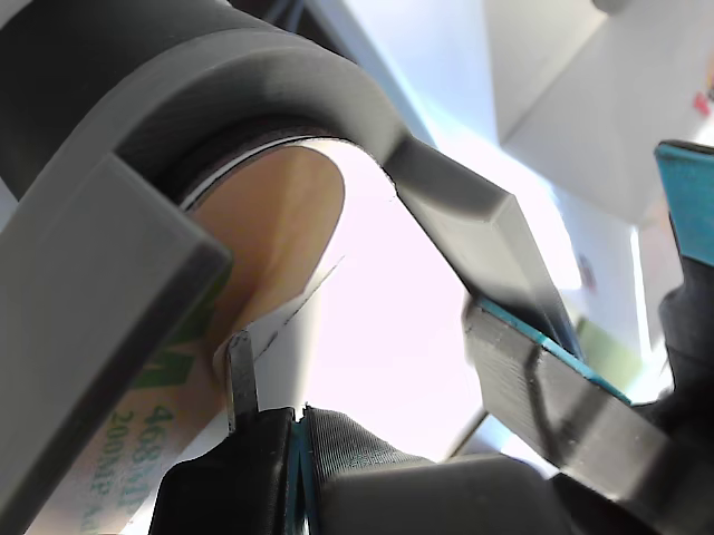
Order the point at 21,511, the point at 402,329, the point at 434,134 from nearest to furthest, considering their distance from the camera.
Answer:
the point at 21,511, the point at 402,329, the point at 434,134

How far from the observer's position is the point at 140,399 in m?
0.10

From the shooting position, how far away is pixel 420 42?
26.0 centimetres

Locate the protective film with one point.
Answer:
(258,344)

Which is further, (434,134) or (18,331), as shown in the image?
(434,134)

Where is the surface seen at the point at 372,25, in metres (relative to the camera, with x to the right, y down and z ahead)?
(0.001, -0.086, 0.241)

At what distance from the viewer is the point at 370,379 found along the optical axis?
146 mm

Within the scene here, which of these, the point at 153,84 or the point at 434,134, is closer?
the point at 153,84

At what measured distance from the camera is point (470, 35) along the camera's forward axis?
277 mm

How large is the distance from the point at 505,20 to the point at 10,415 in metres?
0.26

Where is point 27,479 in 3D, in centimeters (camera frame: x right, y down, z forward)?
(-3.7, 2.1, 7.2)

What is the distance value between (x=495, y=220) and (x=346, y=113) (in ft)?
0.09

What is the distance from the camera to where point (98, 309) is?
0.07 metres

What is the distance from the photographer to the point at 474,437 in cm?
20.3

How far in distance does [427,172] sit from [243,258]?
3.5 cm

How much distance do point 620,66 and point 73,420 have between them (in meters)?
0.32

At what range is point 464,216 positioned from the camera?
0.12 metres

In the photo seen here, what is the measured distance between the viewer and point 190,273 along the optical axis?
2.94 inches
